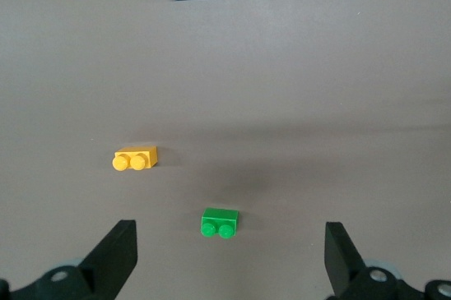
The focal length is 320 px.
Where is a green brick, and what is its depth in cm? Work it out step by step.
Pixel: (219, 221)
Opposite edges: (200, 221), (237, 225)
Apparent span = sqrt((237 - 200)**2 + (225 - 221)**2) = 37 px
Actual span ~ 6.6 cm
Distance from the camera = focal length * actual span / apparent span = 320 * 6.6 / 37 = 57.1 cm
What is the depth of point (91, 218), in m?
0.62
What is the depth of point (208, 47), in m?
0.56
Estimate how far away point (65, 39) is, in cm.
56.9
